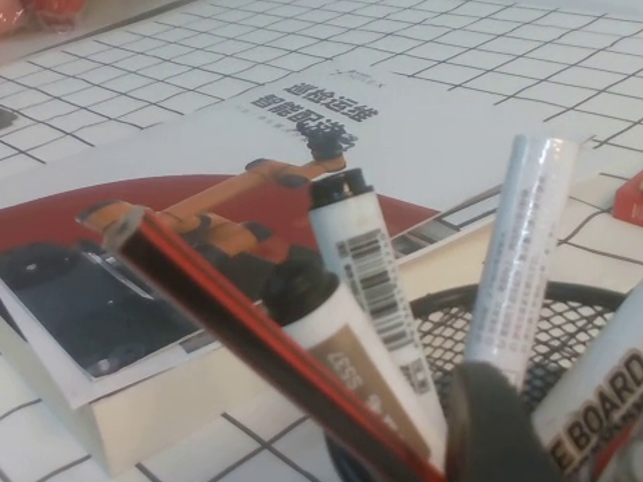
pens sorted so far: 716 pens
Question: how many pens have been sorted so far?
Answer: 716 pens have been sorted so far.

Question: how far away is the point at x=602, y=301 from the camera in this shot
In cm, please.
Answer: Roughly 19.9 cm

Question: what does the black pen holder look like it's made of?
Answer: it looks like it's made of metal mesh.

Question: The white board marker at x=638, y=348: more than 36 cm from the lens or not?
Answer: No

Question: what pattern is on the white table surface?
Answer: a grid of dark lines

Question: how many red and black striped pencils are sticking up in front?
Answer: there's just one red and black striped pencil.

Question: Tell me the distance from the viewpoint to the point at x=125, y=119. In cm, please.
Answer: Roughly 62.6 cm

